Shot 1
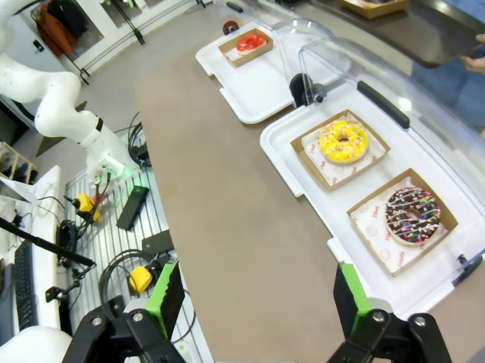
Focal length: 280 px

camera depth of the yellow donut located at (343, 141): 50.0 cm
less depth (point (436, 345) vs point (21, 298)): point (436, 345)
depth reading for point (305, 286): 41.8 cm
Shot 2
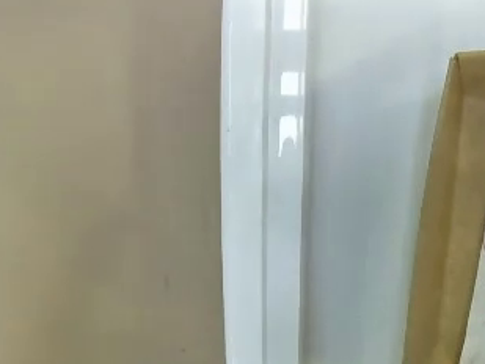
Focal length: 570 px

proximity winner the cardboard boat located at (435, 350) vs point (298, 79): point (298, 79)
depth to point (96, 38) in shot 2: 15.6 cm
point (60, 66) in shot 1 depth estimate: 338.7 cm
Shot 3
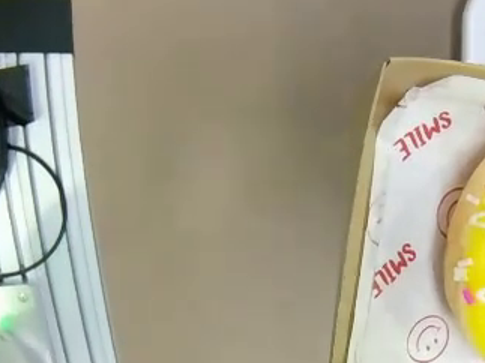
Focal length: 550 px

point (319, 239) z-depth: 42.0 cm
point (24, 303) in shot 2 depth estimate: 18.0 cm
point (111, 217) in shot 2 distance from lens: 16.7 cm
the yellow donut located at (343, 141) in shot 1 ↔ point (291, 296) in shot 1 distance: 29.3 cm
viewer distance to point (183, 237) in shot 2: 16.4 cm
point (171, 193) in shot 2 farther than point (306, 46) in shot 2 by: 2.1 cm
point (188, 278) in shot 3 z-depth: 42.1 cm
